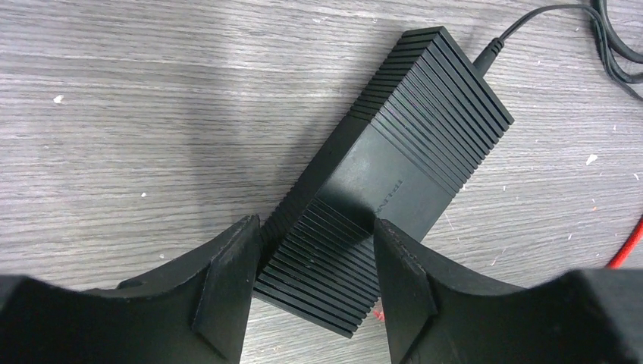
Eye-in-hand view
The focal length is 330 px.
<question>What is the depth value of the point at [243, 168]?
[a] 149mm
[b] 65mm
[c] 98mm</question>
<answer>a</answer>
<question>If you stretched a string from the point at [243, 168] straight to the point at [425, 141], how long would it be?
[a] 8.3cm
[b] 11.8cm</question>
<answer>a</answer>
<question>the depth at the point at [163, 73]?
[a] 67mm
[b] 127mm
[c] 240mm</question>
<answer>b</answer>
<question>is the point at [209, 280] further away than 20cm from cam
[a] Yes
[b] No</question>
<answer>b</answer>
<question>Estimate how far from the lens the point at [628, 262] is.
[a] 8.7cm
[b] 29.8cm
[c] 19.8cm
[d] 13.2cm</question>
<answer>b</answer>
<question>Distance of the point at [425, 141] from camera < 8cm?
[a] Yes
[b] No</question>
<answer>b</answer>
